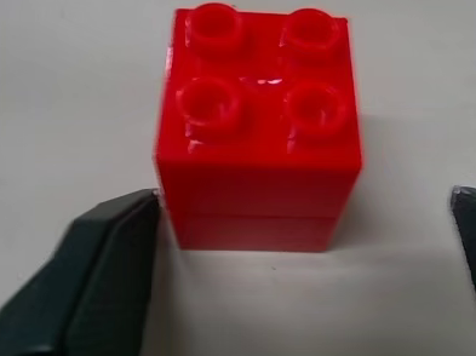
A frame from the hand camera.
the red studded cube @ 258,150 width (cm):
3.2
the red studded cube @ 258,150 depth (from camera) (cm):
7.4
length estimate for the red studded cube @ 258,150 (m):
0.046
